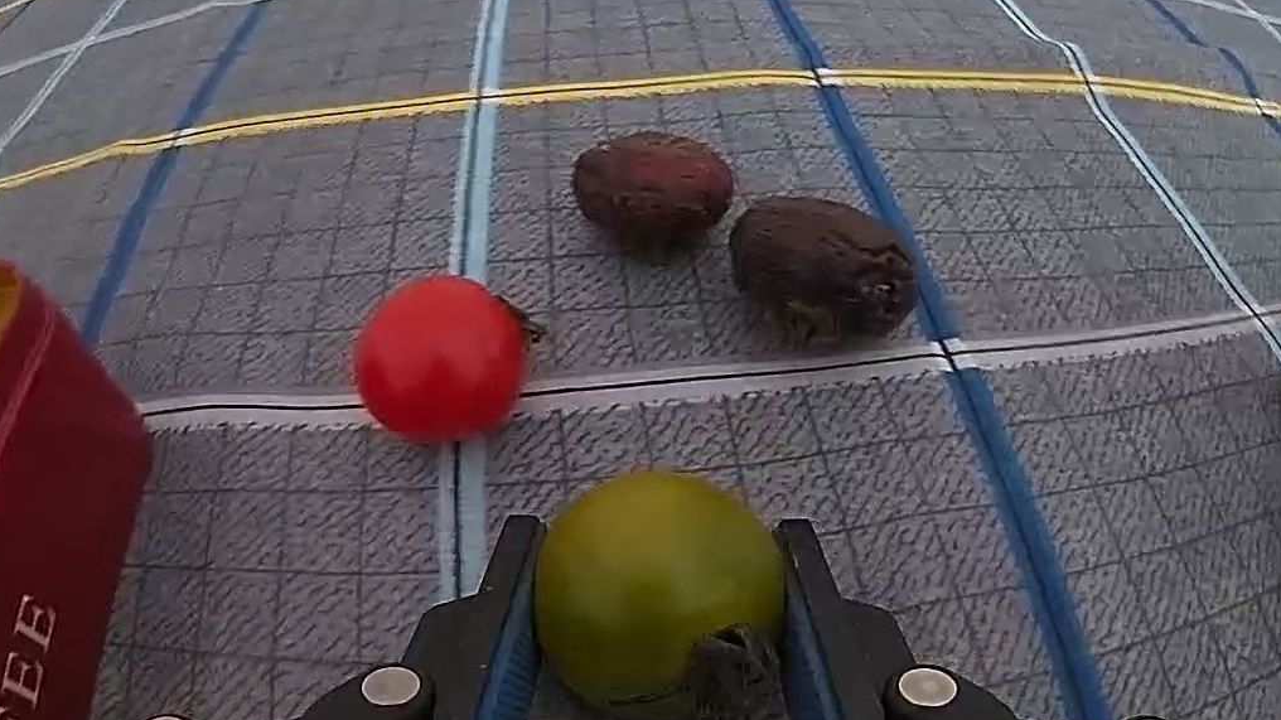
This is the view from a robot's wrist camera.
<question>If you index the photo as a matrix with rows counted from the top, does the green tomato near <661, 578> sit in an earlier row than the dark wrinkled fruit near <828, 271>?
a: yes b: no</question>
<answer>b: no</answer>
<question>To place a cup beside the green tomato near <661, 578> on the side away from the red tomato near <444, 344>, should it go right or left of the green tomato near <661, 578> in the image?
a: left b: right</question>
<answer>b: right</answer>
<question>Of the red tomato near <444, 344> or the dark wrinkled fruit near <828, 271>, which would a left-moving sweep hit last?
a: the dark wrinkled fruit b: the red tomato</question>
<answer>b: the red tomato</answer>
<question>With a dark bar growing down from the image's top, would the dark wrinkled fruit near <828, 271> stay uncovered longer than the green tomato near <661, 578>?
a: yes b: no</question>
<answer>b: no</answer>
